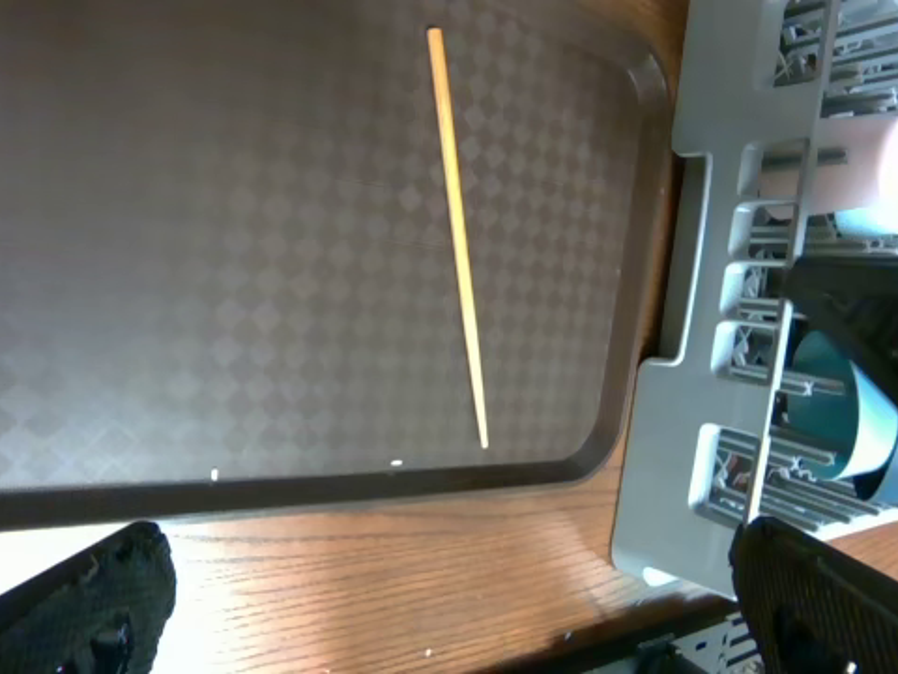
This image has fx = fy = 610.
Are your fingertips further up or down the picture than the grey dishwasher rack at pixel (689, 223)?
down
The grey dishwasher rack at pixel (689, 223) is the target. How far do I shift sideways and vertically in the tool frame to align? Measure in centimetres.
right: 16.9 cm, then down: 4.3 cm
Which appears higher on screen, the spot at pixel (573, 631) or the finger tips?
the finger tips
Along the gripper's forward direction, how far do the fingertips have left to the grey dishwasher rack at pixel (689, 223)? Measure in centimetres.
34.7 cm
